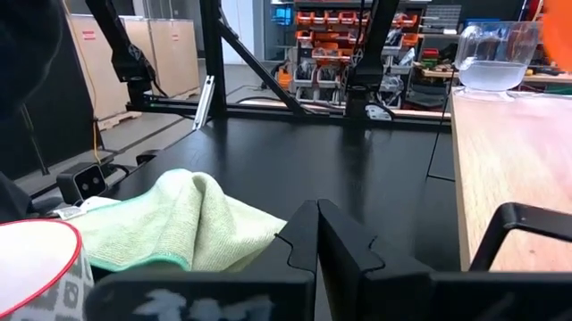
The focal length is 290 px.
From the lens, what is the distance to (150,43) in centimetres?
330.1

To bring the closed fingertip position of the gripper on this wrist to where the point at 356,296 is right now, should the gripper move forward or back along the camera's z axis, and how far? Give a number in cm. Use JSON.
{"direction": "back", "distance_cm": 4.7}

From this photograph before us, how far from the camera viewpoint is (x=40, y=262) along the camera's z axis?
17.8 cm

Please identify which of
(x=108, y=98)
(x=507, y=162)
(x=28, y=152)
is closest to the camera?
(x=507, y=162)

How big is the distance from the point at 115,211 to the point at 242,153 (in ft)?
0.81

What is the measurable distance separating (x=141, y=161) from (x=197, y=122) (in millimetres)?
189

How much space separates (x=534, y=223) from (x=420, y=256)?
27.1 cm

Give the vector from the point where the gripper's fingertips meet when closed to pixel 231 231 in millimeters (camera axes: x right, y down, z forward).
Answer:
(-62, 46, 159)

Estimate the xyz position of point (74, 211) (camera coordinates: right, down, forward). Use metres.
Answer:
(-0.263, 0.061, 0.355)

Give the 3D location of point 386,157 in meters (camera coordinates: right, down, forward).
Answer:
(0.189, -0.010, 0.552)

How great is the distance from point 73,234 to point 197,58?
13.217 feet

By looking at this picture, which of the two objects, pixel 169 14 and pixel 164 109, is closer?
pixel 164 109

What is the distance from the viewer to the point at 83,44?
8.307 ft

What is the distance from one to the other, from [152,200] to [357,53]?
1.725 feet

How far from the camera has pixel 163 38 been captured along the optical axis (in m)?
3.39

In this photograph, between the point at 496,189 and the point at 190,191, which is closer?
the point at 496,189

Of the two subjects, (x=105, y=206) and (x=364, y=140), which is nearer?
(x=105, y=206)

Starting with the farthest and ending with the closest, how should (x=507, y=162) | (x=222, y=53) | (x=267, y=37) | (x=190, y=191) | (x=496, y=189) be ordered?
(x=267, y=37) → (x=222, y=53) → (x=190, y=191) → (x=507, y=162) → (x=496, y=189)

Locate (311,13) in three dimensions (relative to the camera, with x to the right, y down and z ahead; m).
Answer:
(0.184, -1.126, 2.177)

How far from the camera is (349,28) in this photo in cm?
211.9

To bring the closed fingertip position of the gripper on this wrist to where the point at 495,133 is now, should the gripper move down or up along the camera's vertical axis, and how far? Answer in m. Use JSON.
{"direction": "up", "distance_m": 0.043}

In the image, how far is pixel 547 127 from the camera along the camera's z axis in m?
0.25

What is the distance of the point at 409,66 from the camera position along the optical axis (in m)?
2.04

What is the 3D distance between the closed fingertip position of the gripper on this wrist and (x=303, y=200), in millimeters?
306

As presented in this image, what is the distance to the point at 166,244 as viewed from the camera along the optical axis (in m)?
0.24

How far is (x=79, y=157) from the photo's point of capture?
2456 mm

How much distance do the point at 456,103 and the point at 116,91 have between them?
332.5 cm
